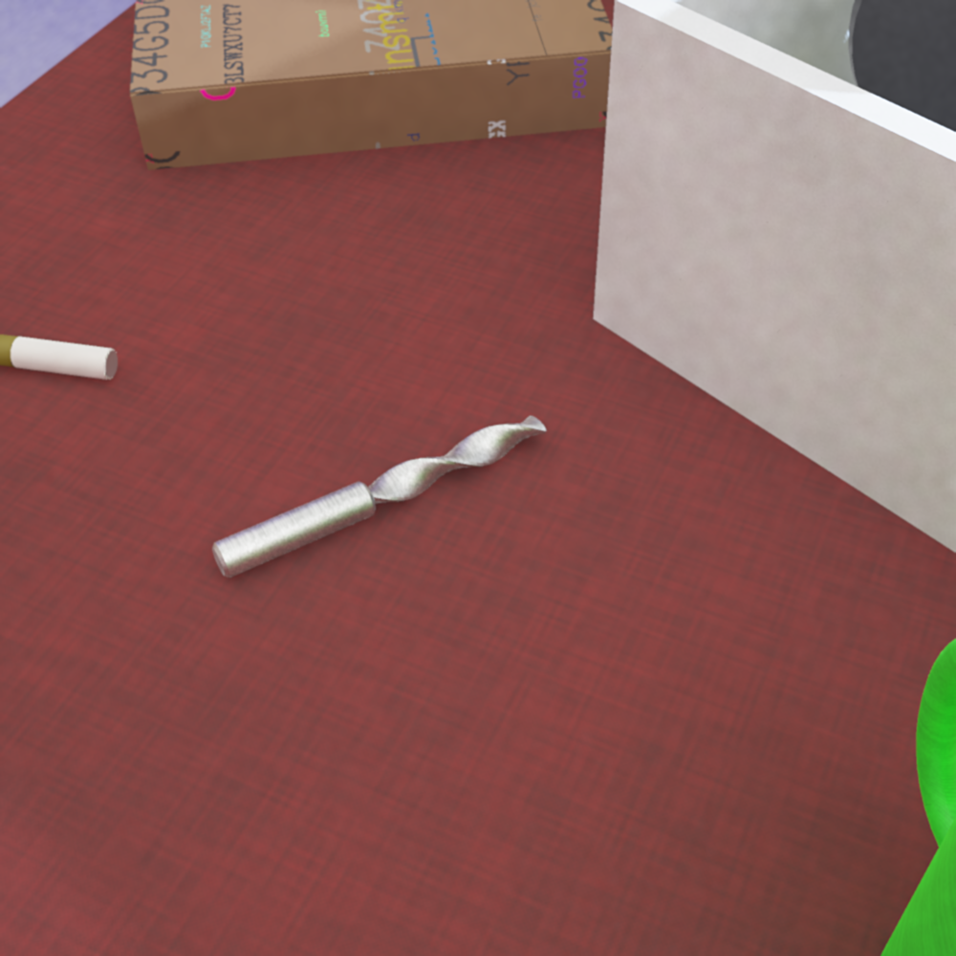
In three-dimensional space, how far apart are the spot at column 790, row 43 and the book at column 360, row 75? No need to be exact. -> 7 inches.
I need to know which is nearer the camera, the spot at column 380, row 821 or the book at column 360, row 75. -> The spot at column 380, row 821.
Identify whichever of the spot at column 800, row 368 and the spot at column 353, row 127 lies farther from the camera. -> The spot at column 353, row 127.
